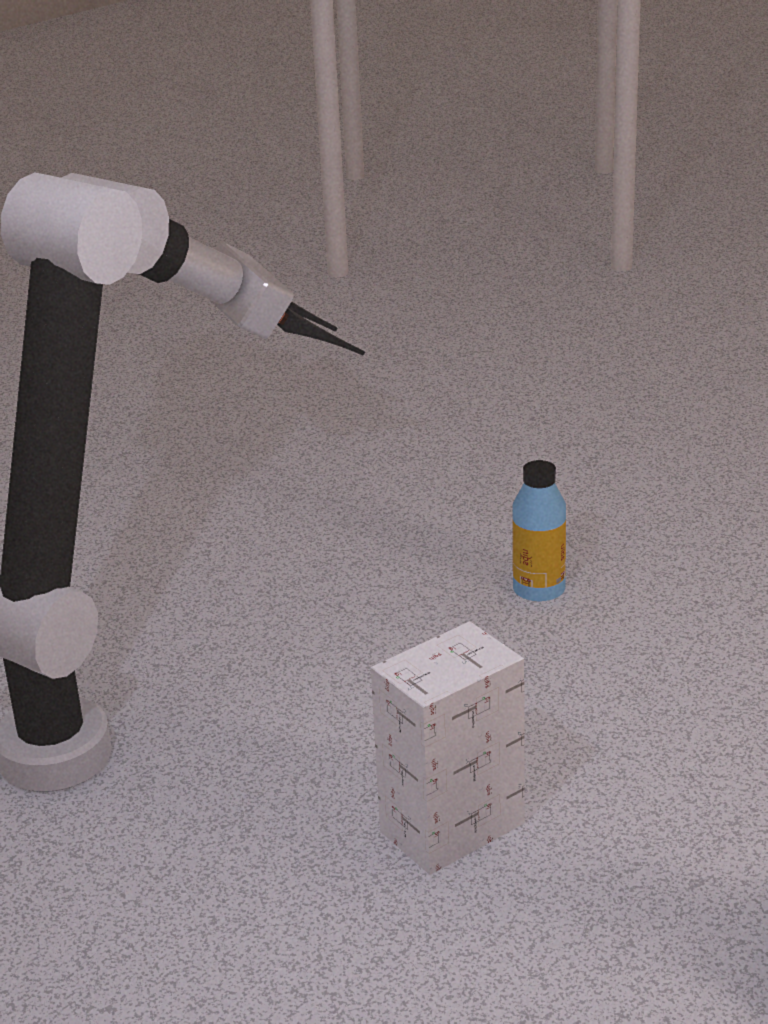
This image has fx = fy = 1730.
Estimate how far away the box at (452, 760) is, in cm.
133.8
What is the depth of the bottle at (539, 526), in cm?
168.1
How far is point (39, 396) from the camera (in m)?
1.32
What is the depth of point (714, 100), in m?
2.91
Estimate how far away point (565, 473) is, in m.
1.84
